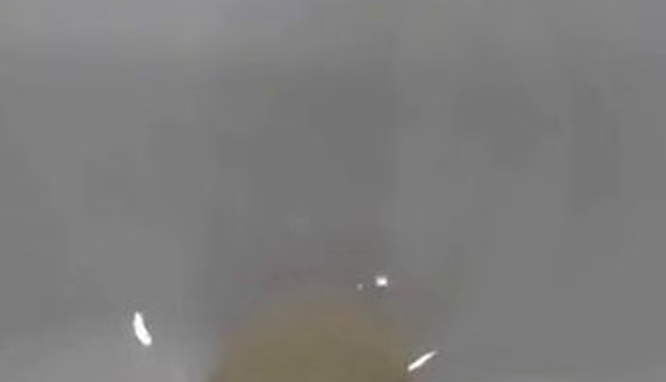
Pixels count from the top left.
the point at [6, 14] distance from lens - 23.7 cm
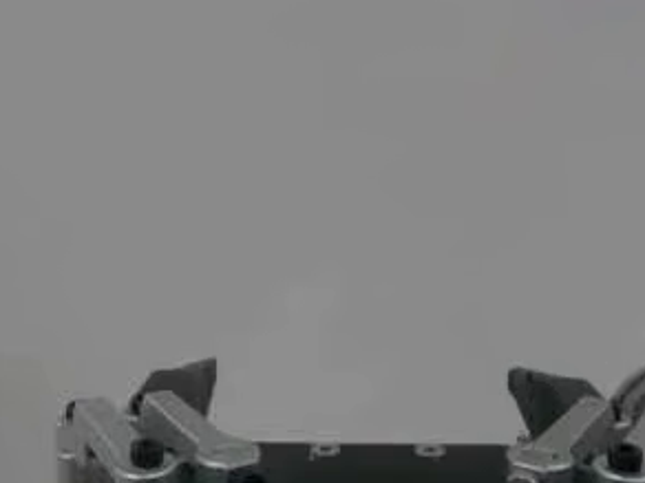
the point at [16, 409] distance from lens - 62.9 cm
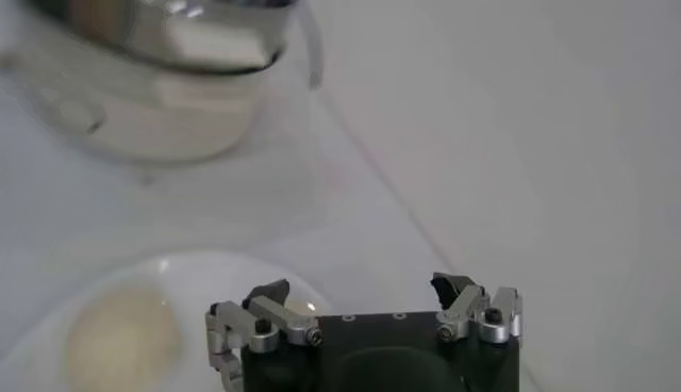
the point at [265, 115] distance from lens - 56.7 cm
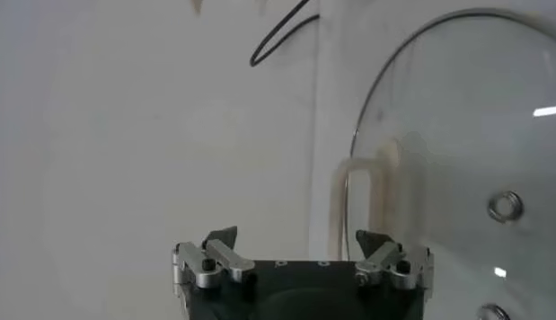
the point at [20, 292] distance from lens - 47.2 cm
